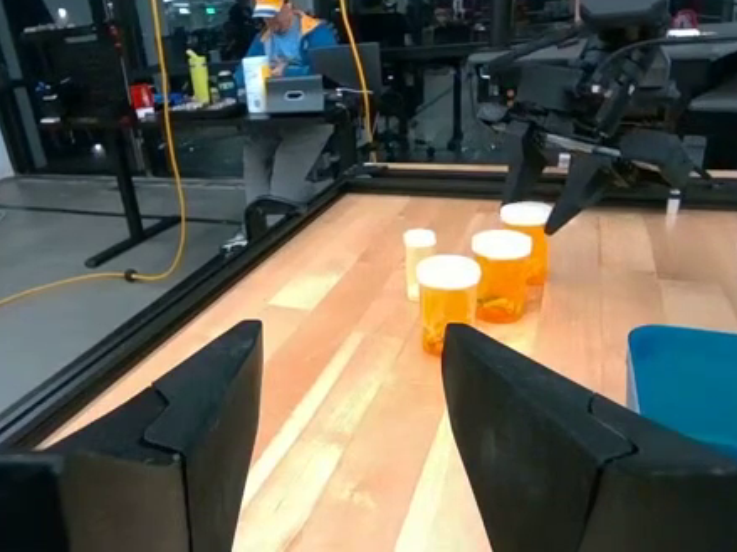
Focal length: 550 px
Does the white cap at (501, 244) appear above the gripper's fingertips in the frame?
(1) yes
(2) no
1
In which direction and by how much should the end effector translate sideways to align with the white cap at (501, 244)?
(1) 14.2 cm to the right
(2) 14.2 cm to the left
1
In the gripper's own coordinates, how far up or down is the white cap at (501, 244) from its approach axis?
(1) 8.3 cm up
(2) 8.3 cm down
2
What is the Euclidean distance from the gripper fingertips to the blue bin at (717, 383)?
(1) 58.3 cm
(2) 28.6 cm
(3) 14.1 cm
2
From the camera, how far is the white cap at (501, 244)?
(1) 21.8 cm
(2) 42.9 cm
2
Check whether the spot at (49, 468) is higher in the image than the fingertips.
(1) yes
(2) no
2
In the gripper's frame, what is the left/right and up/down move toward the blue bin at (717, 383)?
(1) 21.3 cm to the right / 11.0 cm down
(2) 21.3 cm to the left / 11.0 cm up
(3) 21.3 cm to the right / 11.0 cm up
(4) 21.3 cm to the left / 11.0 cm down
1
